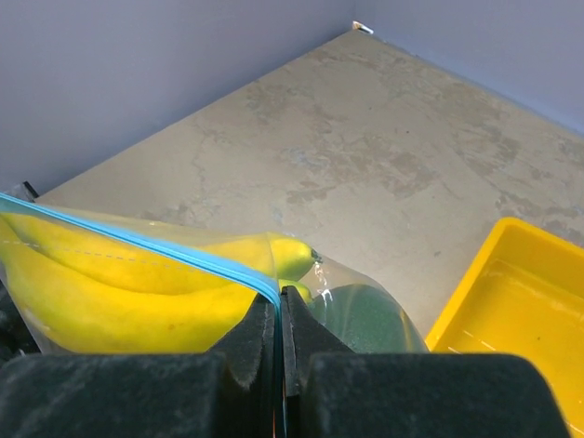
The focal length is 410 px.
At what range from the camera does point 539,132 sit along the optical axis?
25.12 inches

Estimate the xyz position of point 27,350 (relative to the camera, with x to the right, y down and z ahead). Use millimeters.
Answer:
(-246, 122, 366)

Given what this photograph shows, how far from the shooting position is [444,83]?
2.401ft

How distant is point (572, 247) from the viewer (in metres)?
0.435

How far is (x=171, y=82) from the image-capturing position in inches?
27.30

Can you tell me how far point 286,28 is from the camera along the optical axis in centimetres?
79.2

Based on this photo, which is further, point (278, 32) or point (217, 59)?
point (278, 32)

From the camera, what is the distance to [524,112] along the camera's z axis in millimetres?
670

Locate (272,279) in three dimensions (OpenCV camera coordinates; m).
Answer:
(-0.007, 0.021, 0.143)

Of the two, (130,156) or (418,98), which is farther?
(418,98)

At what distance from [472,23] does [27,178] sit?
0.778m

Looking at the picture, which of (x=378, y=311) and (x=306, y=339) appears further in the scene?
(x=378, y=311)

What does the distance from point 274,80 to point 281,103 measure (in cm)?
7.5

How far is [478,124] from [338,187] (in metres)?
0.267

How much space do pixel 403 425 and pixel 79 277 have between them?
0.632 ft

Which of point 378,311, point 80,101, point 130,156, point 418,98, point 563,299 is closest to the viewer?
point 378,311

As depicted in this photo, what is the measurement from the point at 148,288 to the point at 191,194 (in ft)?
1.410

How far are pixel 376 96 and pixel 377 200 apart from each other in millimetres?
243

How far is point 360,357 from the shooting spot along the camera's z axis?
0.113 feet

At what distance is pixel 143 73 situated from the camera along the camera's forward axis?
653 millimetres

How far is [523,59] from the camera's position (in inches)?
26.14

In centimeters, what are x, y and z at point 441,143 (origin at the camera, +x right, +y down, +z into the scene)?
(23.3, -11.7, 63.5)

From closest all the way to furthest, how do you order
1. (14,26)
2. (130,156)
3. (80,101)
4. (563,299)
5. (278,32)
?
1. (563,299)
2. (14,26)
3. (80,101)
4. (130,156)
5. (278,32)
